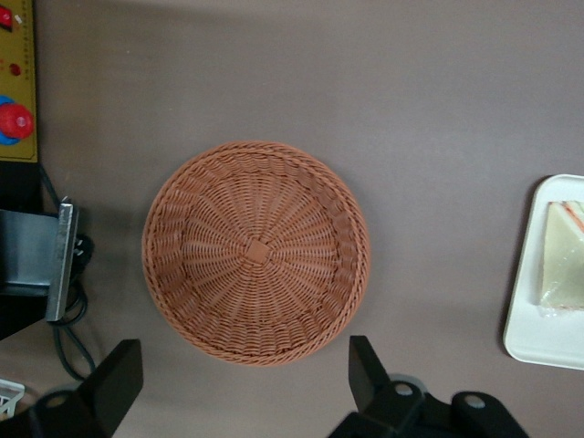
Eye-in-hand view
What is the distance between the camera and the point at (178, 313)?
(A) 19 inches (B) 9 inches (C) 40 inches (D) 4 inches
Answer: A
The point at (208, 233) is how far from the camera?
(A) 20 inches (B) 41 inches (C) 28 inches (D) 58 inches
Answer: A
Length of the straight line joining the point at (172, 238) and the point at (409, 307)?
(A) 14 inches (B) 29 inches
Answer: A
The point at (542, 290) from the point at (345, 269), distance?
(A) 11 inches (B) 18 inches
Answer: A
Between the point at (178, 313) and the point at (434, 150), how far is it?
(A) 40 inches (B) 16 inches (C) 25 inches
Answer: B
